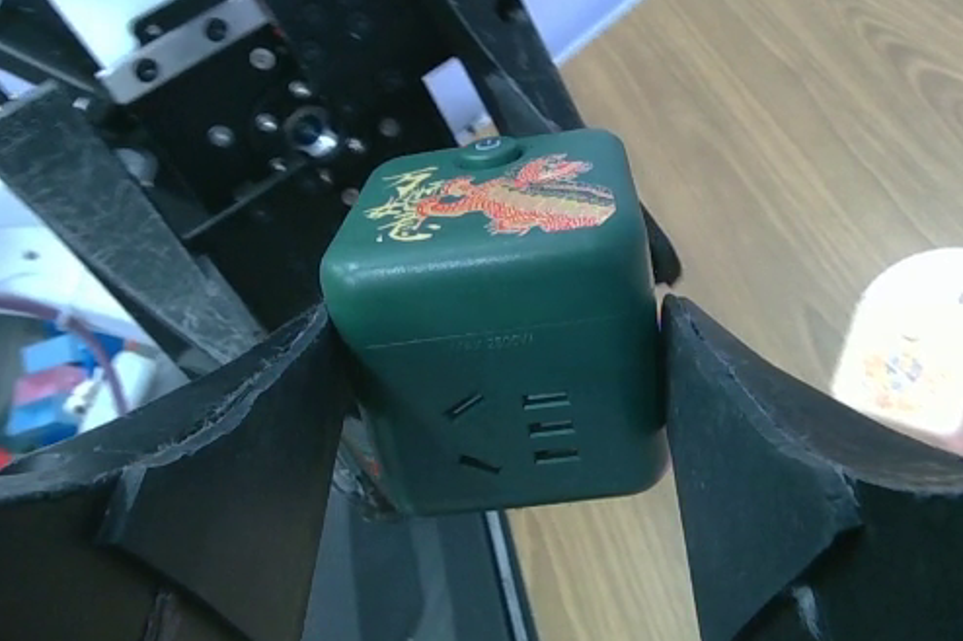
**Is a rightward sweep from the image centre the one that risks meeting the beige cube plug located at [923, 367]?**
yes

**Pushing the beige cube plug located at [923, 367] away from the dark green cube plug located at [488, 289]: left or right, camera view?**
right

